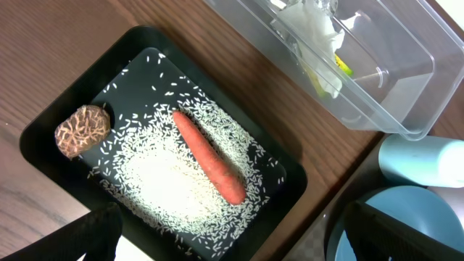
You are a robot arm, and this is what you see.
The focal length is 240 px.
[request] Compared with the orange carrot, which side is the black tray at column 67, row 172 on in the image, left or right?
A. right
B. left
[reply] B. left
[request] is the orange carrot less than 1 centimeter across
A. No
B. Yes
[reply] A. No
